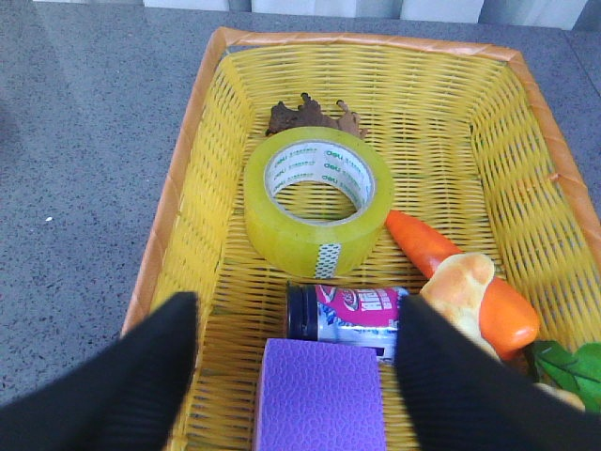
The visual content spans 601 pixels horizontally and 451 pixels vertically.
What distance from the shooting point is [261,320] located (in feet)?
1.059

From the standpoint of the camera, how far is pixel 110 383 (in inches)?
2.85

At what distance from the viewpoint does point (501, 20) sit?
0.578 m

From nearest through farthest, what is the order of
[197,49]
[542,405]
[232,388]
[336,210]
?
[542,405] → [232,388] → [336,210] → [197,49]

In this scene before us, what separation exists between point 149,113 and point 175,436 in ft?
0.982

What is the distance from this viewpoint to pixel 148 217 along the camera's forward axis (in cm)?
37.8

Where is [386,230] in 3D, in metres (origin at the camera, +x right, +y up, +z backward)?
(0.072, -0.013, -0.372)

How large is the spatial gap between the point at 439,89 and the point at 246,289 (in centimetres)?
26.7

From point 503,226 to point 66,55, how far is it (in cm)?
46.5

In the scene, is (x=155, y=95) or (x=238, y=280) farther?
(x=155, y=95)

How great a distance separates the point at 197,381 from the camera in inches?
11.75

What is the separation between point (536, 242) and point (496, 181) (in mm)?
72

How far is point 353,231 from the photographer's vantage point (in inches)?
12.24

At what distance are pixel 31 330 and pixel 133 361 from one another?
0.289 m

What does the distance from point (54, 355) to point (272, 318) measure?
14.6 centimetres

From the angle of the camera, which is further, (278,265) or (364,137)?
(364,137)

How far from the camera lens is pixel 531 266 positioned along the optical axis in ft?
1.100

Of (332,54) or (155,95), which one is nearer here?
(332,54)

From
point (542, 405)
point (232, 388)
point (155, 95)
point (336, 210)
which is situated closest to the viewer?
point (542, 405)

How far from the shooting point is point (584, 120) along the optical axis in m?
0.474

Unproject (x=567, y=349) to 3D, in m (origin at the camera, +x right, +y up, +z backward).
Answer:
(0.168, -0.083, -0.290)

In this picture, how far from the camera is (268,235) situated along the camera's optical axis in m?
0.321

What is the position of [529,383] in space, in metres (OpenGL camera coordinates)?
(0.038, -0.028, -0.076)
